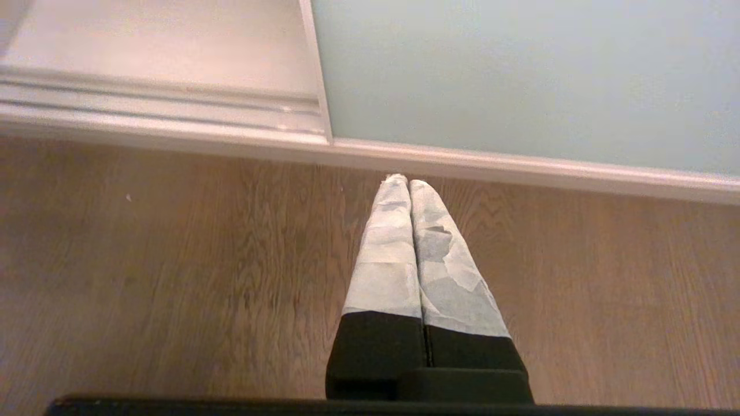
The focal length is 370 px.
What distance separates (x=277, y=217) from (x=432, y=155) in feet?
1.06

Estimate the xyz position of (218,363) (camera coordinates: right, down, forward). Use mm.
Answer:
(-272, 270, 645)

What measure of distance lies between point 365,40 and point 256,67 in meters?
0.38

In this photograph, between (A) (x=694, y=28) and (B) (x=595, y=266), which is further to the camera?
(B) (x=595, y=266)

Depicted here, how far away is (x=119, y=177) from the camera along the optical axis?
2.440 ft

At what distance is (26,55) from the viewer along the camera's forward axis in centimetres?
73.1

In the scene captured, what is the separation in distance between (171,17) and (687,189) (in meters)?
1.12

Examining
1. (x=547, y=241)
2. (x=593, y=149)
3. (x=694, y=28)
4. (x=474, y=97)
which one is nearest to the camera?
(x=694, y=28)

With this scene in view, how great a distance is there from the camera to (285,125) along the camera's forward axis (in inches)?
28.04

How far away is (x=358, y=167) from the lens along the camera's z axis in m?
0.77

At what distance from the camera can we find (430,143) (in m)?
0.67

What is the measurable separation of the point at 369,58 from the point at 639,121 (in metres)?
0.41

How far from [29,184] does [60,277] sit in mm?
214

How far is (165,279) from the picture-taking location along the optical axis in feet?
2.25

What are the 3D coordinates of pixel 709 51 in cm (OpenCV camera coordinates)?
(37.9, -17.9, 41.4)

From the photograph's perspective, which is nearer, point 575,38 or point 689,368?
point 575,38

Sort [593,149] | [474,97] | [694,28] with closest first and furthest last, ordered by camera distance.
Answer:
1. [694,28]
2. [474,97]
3. [593,149]

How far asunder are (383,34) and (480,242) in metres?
0.45

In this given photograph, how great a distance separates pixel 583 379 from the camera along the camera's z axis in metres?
0.67

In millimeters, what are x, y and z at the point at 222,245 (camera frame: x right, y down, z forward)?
(-290, 68, 711)

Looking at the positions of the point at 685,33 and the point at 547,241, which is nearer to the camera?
the point at 685,33

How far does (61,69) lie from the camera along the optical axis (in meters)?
0.73

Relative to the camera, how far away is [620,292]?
0.71 m
